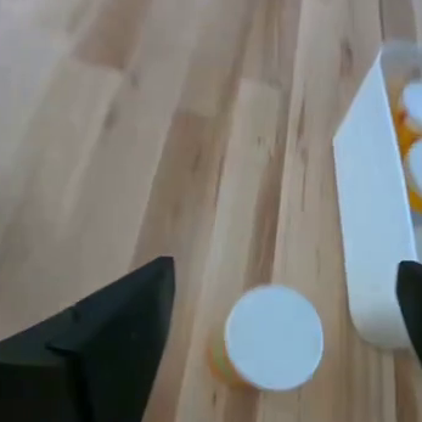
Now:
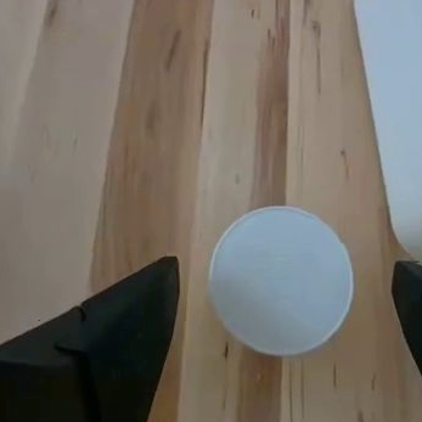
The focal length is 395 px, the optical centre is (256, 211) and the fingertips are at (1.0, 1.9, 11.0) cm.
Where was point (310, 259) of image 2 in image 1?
[296, 324]
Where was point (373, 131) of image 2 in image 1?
[340, 239]
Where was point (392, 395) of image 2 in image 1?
out of view
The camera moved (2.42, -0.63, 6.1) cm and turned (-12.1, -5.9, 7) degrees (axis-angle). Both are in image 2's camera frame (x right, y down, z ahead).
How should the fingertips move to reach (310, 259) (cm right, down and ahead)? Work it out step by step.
Match in image 1: (296, 324)
Lens distortion: small
With the camera's turn undone = (296, 324) rotated by (12.1, 5.9, -7) degrees = (344, 231)
Parallax in x = 344 - 310 = 34 px
Pixels from centre = 344 - 256 = 88 px
Depth = (focal length × move right - pixels from centre × move ahead) / parallax = (395 × 2.42 - 88 × 6.1) / 34 = (955.9 - 536.8) / 34 = 419.1 / 34 = 12.3 cm
Right of the camera = (x - centre x) × depth / focal length = (310 - 256) × 12.3 / 395 = 1.7 cm
Down from the camera = (y - centre y) × depth / focal length = (259 - 211) × 12.3 / 395 = 1.5 cm
From the fingertips = (right, down, depth) - fingertips = (1.7, 1.5, 12.3) - (1.0, 1.9, 11.0) = (0.7, -0.4, 1.3) cm
Between the fingers? maybe
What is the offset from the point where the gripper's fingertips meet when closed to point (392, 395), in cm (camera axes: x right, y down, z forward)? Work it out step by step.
Match in image 1: out of view, so can't triangulate
Estimated depth ≈ 18.6 cm
Right of the camera = (x - centre x) × depth / focal length = (392 - 256) × 18.6 / 395 = 6.4 cm
Down from the camera = (y - centre y) × depth / focal length = (395 - 211) × 18.6 / 395 = 8.7 cm
From the fingertips = (right, down, depth) - fingertips = (6.4, 8.7, 18.6) - (1.0, 1.9, 11.0) = (5.4, 6.8, 7.6) cm
Between the fingers? no
